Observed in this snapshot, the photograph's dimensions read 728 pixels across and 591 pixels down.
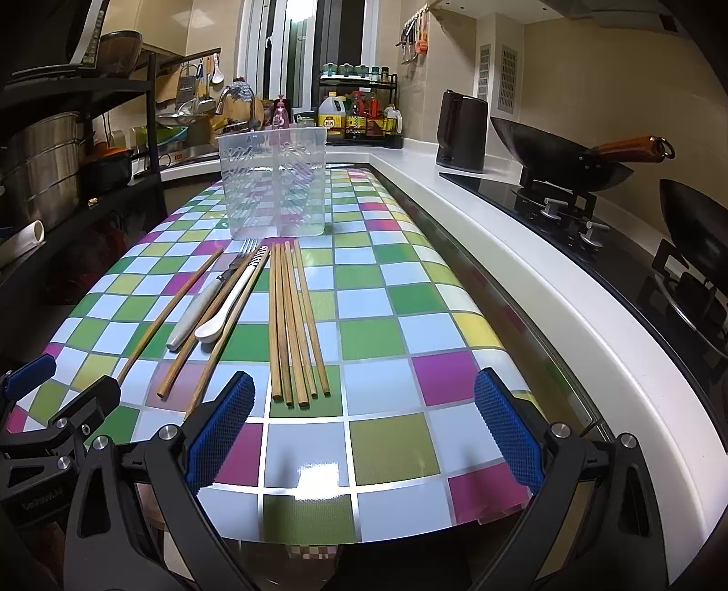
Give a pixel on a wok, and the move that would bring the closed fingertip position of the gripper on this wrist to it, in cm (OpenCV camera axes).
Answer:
(559,155), offset (34.1, -28.6, 22.3)

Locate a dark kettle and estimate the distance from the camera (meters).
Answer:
(461, 132), 0.674 meters

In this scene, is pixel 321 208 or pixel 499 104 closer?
pixel 321 208

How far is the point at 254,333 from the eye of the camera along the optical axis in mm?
219

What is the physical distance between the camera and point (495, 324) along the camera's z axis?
284mm

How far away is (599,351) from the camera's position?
14.4cm

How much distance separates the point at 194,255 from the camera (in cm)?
33.1

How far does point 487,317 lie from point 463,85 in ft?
3.579

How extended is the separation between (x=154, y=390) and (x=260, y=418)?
92mm

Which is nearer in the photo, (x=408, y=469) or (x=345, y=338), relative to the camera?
(x=408, y=469)

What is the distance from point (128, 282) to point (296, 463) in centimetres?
31.7

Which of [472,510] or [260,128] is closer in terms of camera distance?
[472,510]

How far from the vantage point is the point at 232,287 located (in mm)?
267

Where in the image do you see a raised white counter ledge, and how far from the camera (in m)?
[545,273], 0.218 m

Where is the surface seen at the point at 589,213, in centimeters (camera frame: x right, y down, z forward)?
(46.5, -17.2, 41.5)

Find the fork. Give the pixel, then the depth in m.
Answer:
[200, 309], 0.226 m

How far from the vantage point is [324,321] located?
237mm

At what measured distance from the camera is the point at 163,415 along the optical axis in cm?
14.3

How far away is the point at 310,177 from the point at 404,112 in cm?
107.2

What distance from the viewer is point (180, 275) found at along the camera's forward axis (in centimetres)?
28.7

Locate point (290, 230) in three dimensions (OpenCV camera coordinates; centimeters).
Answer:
(-10.3, -9.6, 37.9)
